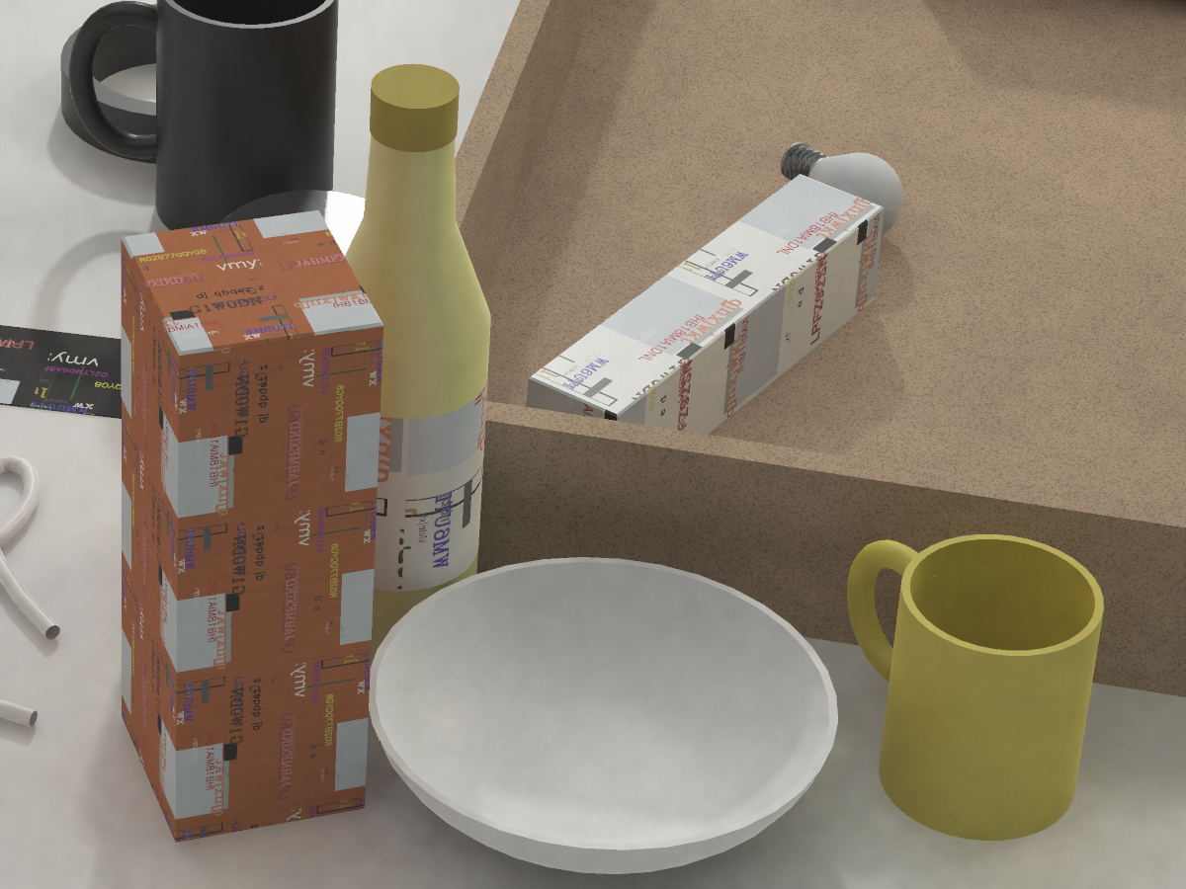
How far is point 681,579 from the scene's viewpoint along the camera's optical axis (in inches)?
63.22

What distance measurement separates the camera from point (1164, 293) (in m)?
1.850

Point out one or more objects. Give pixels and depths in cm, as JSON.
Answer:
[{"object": "mug", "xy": [974, 703], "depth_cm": 152.2}]

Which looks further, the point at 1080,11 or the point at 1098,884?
the point at 1080,11

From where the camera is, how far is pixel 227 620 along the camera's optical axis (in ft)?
4.855

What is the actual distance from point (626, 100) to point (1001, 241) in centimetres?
18.8

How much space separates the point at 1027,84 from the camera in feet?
6.517

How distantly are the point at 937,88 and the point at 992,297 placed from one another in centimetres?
17.1

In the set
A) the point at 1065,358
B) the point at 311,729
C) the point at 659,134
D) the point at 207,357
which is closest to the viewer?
the point at 207,357

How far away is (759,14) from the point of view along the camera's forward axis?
2.024 meters

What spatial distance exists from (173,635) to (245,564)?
0.121 feet

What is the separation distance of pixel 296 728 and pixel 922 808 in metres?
0.222

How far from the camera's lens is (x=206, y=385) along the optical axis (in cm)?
142.2

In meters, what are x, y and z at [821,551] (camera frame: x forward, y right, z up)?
(1.622, 0.084, -0.039)

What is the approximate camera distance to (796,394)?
5.813 feet

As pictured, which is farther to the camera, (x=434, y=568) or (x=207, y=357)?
(x=434, y=568)

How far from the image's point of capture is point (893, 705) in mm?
1554

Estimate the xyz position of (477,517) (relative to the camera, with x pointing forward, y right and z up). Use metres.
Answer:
(1.596, -0.041, -0.026)
